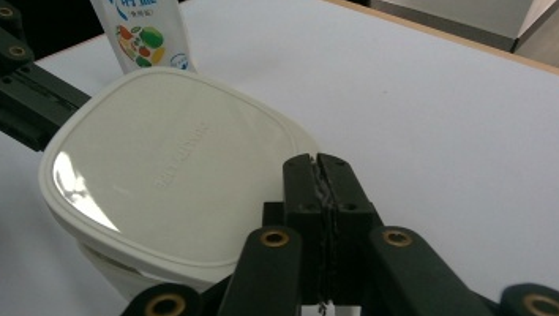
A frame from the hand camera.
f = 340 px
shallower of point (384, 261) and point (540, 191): Point (384, 261)
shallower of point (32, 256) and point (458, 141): Point (32, 256)
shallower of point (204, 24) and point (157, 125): Point (157, 125)
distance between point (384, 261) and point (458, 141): 26.0 centimeters
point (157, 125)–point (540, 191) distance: 26.5 centimeters
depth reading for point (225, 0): 50.7 centimeters
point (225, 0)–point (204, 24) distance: 7.0 centimeters
